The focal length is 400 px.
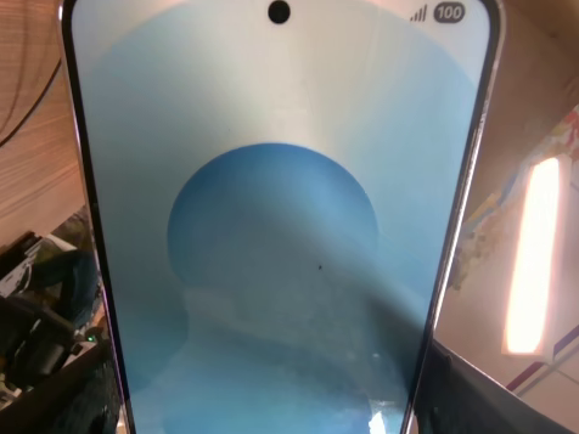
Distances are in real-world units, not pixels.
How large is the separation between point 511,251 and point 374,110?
129.26 inches

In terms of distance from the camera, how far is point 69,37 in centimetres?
6.4

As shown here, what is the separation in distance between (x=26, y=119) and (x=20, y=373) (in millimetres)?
301

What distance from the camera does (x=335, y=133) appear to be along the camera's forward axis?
73 millimetres

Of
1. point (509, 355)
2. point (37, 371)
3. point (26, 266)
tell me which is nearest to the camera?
point (37, 371)

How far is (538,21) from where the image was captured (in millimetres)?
790

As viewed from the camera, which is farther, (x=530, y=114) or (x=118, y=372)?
(x=530, y=114)

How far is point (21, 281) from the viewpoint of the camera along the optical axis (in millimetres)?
548

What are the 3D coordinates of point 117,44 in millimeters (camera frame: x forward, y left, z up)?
(65, 29, 29)

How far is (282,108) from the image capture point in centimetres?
7.1

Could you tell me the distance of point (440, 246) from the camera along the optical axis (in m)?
0.08

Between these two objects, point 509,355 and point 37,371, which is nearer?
point 37,371

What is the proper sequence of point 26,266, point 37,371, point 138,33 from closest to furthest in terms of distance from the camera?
point 138,33 → point 37,371 → point 26,266

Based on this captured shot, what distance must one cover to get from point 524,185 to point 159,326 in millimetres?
3388

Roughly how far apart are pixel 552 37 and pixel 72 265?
70.07 inches

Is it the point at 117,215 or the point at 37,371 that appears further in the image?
the point at 37,371

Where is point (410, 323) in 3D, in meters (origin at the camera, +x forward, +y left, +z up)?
(0.086, -0.026, -0.023)

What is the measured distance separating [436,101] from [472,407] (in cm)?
5.3

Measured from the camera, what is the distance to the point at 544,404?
2708 millimetres

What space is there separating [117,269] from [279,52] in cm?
5.3

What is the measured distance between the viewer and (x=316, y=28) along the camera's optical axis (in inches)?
2.61

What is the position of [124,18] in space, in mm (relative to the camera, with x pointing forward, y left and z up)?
(64, 27, 33)

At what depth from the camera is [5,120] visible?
1.143ft
